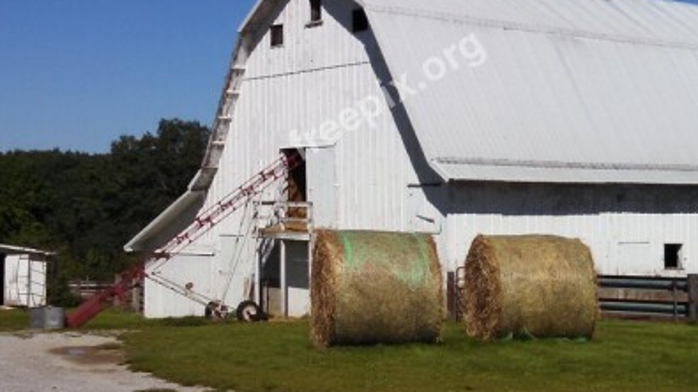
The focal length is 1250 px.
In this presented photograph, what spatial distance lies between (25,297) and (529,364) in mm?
34789

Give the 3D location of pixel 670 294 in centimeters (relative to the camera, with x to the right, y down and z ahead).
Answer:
(754, 231, 2896)

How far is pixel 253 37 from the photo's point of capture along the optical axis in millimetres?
37375

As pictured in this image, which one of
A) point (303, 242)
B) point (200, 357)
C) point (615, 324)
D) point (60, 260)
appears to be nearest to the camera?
point (200, 357)

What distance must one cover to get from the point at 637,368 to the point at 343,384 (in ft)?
16.1

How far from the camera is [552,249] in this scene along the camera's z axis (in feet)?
77.6

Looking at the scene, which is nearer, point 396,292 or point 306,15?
point 396,292

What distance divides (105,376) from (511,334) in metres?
7.66

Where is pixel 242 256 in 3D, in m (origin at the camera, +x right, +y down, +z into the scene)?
(-3.07, 1.77, 36.73)

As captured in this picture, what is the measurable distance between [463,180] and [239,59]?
10.6m

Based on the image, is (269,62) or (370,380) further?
(269,62)

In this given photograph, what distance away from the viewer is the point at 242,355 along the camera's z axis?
22.3 metres

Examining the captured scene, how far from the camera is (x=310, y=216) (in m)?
34.0

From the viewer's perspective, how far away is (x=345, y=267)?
72.8 ft

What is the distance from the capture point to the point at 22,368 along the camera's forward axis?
2117 cm

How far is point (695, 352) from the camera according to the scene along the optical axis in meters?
21.8

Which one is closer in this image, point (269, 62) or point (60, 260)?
point (269, 62)

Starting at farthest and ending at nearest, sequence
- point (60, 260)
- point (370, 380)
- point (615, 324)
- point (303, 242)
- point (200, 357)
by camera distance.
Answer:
point (60, 260) → point (303, 242) → point (615, 324) → point (200, 357) → point (370, 380)

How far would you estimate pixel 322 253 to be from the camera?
74.8 ft

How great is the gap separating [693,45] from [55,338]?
22268mm

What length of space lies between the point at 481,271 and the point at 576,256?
1.89 meters

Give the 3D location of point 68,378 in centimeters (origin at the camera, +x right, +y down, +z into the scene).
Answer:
(-424, 277, 1935)

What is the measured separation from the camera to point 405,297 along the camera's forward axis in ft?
73.9
